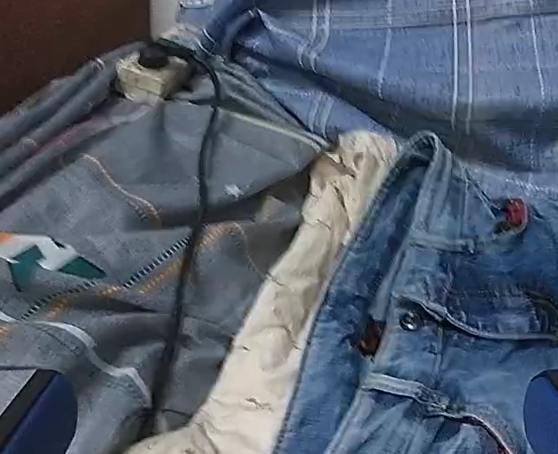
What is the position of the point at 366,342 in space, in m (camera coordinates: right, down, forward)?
(0.056, 0.075, 0.333)

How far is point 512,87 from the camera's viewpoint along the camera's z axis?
45.9 cm

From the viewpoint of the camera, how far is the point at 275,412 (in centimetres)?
31.8

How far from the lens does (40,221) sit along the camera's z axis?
1.143 feet

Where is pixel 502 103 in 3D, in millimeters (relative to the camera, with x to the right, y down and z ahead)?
(211, -117, 458)

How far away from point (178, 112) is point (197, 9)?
0.21 m

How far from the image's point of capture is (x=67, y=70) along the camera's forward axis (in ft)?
2.73

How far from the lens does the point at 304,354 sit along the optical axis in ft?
1.07

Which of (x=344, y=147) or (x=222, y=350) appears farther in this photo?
(x=344, y=147)

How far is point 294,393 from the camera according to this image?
306 mm

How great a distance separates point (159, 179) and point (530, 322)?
309 mm

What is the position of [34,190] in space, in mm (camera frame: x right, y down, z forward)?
(-185, -27, 367)

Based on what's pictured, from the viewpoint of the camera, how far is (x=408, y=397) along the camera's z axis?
0.28 meters

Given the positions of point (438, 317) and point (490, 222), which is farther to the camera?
point (490, 222)

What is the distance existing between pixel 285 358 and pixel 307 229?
11.8 cm

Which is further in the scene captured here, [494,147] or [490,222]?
[494,147]

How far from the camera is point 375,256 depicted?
1.279ft

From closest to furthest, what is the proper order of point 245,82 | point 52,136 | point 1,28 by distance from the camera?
point 52,136 → point 245,82 → point 1,28

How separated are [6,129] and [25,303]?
167mm

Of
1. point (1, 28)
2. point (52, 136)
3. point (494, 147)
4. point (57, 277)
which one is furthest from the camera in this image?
point (1, 28)

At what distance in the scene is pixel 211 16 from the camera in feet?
1.89

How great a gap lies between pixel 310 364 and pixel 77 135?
0.921 feet

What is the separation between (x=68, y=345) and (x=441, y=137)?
1.268 ft
